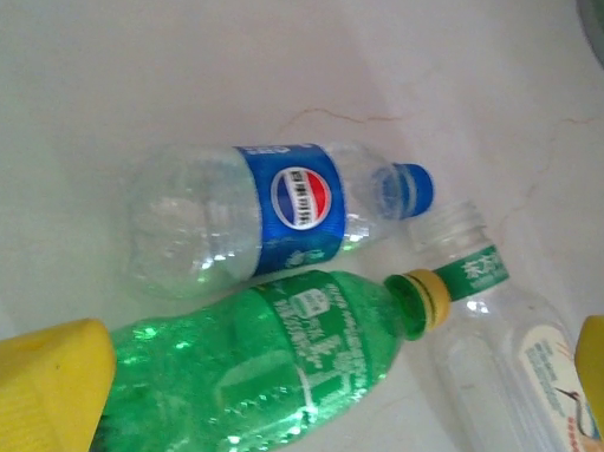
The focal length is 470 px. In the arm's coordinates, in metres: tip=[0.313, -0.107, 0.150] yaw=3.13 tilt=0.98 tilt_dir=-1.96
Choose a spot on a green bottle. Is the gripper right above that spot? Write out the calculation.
Green bottle: at (241, 375)
Going straight down, the gripper lands at: (229, 358)
Gap right in the image ≈ 0.004 m
Gap up in the image ≈ -0.005 m
Image right, in the arm's axes = (cos(yaw), sin(yaw)) = (cos(3.13), sin(3.13)) = (-1.000, 0.012)
Image up, in the arm's axes = (-sin(yaw), cos(yaw)) = (-0.012, -1.000)
Move = gap right × image right + gap up × image up = 0.004 × (-1.000, 0.012) + (-0.005) × (-0.012, -1.000) = (-0.004, 0.005) m
New position = tip + move = (0.313, -0.107) + (-0.004, 0.005) = (0.309, -0.102) m
Length of the move = √((-0.004)² + 0.005²) = 0.006 m
Lined up (within 0.02 m)? 0.006 < 0.02, so yes
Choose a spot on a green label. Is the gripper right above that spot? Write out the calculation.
Green label: at (309, 302)
Going straight down, the gripper lands at: (229, 358)
Gap right in the image ≈ 0.030 m
Gap up in the image ≈ 0.021 m
Image right, in the arm's axes = (cos(yaw), sin(yaw)) = (cos(3.13), sin(3.13)) = (-1.000, 0.012)
Image up, in the arm's axes = (-sin(yaw), cos(yaw)) = (-0.012, -1.000)
Move = gap right × image right + gap up × image up = 0.030 × (-1.000, 0.012) + 0.021 × (-0.012, -1.000) = (-0.030, -0.021) m
New position = tip + move = (0.313, -0.107) + (-0.030, -0.021) = (0.283, -0.128) m
Length of the move = √((-0.030)² + (-0.021)²) = 0.037 m
Lined up (within 0.02 m)? 0.037 ≥ 0.02, so no
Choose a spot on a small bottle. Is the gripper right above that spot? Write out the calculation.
Small bottle: at (501, 349)
Going straight down, the gripper lands at: (229, 358)
Gap right in the image ≈ 0.132 m
Gap up in the image ≈ 0.007 m
Image right, in the arm's axes = (cos(yaw), sin(yaw)) = (cos(3.13), sin(3.13)) = (-1.000, 0.012)
Image up, in the arm's axes = (-sin(yaw), cos(yaw)) = (-0.012, -1.000)
Move = gap right × image right + gap up × image up = 0.132 × (-1.000, 0.012) + 0.007 × (-0.012, -1.000) = (-0.132, -0.005) m
New position = tip + move = (0.313, -0.107) + (-0.132, -0.005) = (0.181, -0.112) m
Length of the move = √((-0.132)² + (-0.005)²) = 0.132 m
Lined up (within 0.02 m)? 0.132 ≥ 0.02, so no
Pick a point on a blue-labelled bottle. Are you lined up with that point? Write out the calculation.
Blue-labelled bottle: at (222, 216)
Going straight down, the gripper lands at: (229, 358)
Gap right in the image ≈ -0.008 m
Gap up in the image ≈ 0.050 m
Image right, in the arm's axes = (cos(yaw), sin(yaw)) = (cos(3.13), sin(3.13)) = (-1.000, 0.012)
Image up, in the arm's axes = (-sin(yaw), cos(yaw)) = (-0.012, -1.000)
Move = gap right × image right + gap up × image up = -0.008 × (-1.000, 0.012) + 0.050 × (-0.012, -1.000) = (0.007, -0.050) m
New position = tip + move = (0.313, -0.107) + (0.007, -0.050) = (0.320, -0.157) m
Length of the move = √(0.007² + (-0.050)²) = 0.050 m
Lined up (within 0.02 m)? 0.050 ≥ 0.02, so no
